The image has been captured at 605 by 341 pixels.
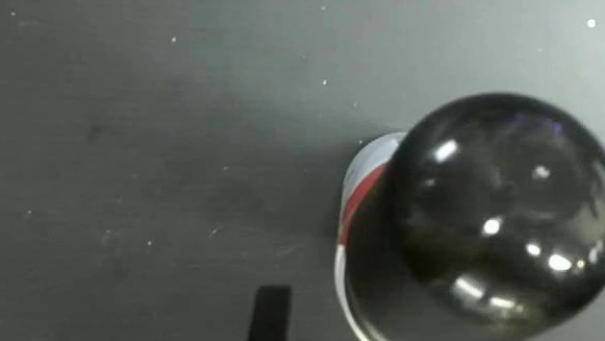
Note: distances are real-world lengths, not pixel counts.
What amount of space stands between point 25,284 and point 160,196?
76 millimetres

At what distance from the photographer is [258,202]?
33.7cm

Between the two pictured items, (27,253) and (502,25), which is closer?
(502,25)

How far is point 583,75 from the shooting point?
1.054 ft

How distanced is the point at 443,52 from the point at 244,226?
113mm

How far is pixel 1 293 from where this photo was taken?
35.0cm

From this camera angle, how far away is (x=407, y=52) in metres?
0.324

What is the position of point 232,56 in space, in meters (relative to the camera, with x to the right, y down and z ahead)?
(-0.029, -0.047, 0.329)

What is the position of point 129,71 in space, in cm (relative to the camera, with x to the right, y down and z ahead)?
(-7.3, -4.1, 33.3)

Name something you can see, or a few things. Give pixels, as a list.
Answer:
- black cap (500, 206)

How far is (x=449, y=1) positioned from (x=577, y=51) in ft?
0.188

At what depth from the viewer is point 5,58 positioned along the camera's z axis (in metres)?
0.335

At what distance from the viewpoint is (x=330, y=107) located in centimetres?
32.9

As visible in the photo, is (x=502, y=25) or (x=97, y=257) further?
(x=97, y=257)

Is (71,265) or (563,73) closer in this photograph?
(563,73)

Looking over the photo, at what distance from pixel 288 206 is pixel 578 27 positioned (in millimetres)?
142

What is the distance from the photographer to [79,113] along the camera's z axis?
336 mm

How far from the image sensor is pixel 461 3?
0.321 meters
